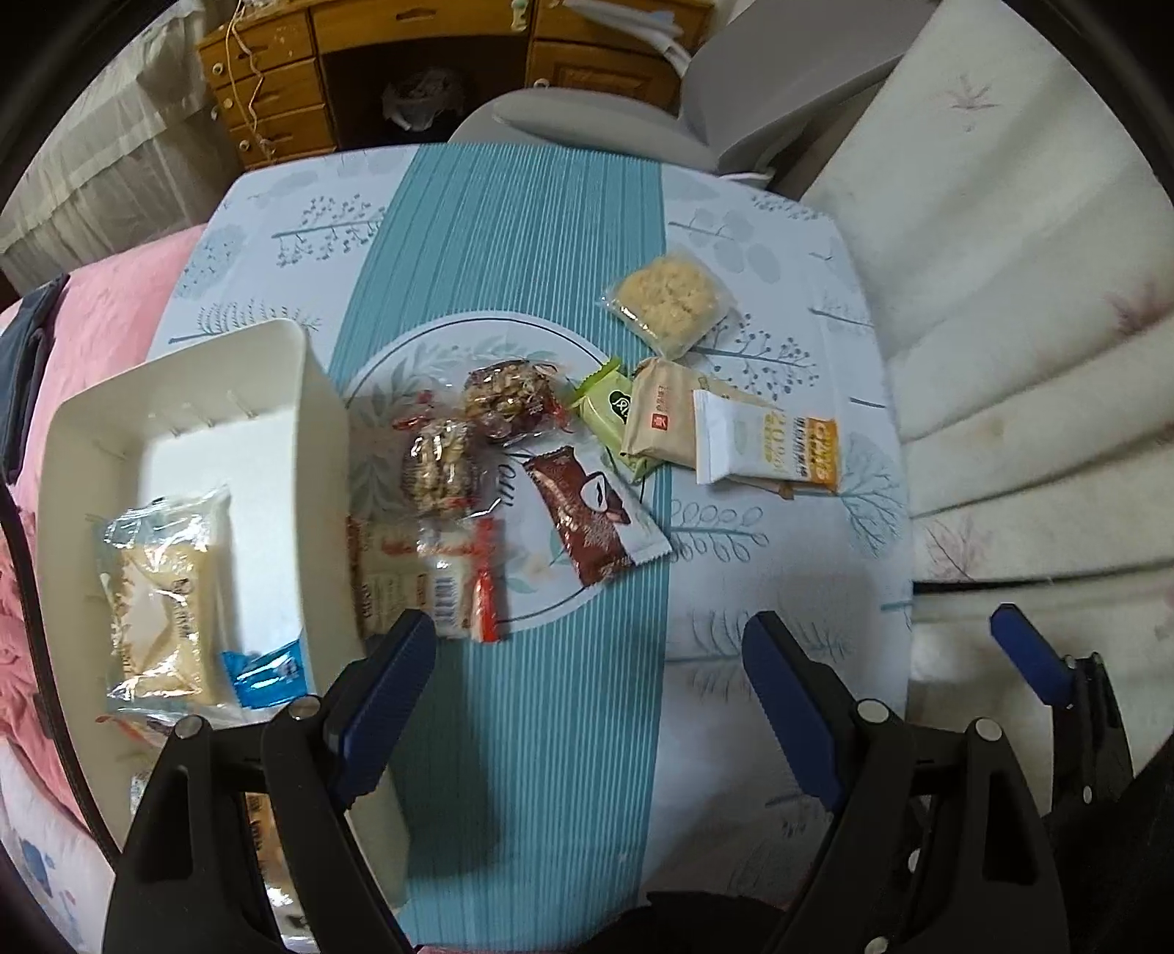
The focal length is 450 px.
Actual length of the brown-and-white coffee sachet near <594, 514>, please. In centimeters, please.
I make the brown-and-white coffee sachet near <594, 514> about 8.0 cm.
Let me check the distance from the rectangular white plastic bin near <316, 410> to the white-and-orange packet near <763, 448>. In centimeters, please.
Around 24.6 cm.
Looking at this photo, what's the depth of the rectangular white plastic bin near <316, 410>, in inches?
It's roughly 7.5 in from the lens.
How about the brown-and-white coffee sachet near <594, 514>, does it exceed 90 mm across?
No
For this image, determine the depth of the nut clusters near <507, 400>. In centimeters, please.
Maybe 24.3 cm.
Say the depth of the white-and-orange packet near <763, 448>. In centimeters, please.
Depth: 25.3 cm.
